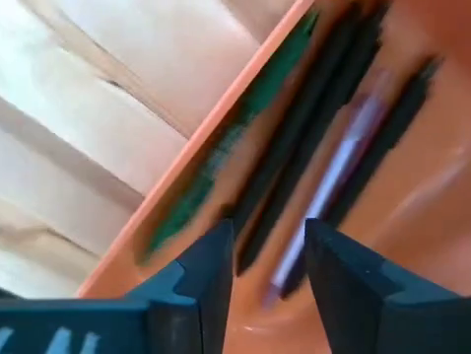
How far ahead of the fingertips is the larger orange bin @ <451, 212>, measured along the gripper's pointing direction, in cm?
5.4 centimeters or so.
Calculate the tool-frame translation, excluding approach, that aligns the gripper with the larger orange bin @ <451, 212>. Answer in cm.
Move the gripper 9.9 centimeters right and 2.0 centimeters down.
